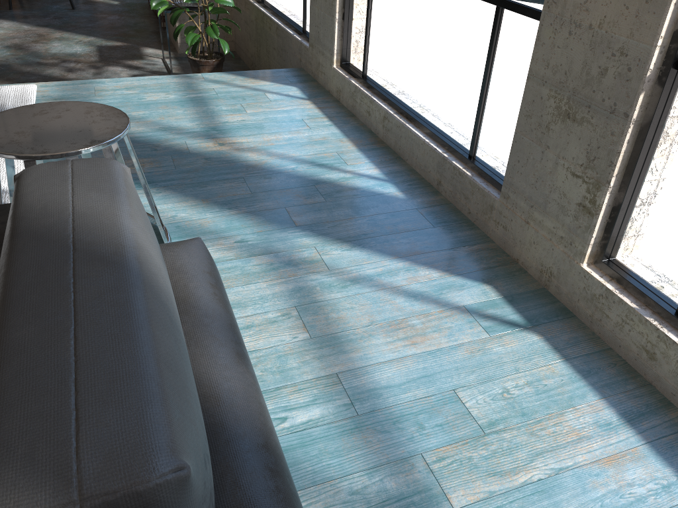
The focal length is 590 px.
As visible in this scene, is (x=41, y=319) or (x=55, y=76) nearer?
(x=41, y=319)

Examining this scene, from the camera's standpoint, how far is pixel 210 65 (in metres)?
4.91

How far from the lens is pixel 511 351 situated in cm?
176

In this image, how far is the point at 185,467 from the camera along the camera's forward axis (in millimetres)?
605

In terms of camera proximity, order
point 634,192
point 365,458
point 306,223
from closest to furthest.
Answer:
point 365,458
point 634,192
point 306,223

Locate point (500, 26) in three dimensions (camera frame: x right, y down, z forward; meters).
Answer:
(0.60, -0.84, 2.16)

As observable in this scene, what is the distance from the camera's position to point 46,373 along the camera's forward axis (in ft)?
2.19

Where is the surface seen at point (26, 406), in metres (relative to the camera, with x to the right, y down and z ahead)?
(-0.33, 0.16, 0.63)

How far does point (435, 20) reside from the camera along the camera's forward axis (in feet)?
8.42

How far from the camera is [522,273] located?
2.11 meters

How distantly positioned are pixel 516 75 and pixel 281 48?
111 inches

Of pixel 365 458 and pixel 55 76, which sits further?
pixel 55 76

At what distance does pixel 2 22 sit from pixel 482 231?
6.58 meters

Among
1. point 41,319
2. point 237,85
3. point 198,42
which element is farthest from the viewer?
point 198,42

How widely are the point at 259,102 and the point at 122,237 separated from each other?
272cm

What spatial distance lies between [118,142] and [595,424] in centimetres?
244

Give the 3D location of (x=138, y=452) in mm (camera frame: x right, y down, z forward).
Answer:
(-202, 199, 590)

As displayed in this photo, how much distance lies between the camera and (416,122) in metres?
2.82

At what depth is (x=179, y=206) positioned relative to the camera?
2.39 m

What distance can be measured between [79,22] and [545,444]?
23.3ft

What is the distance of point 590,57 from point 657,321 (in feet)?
2.54

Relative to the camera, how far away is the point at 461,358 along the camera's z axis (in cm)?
172
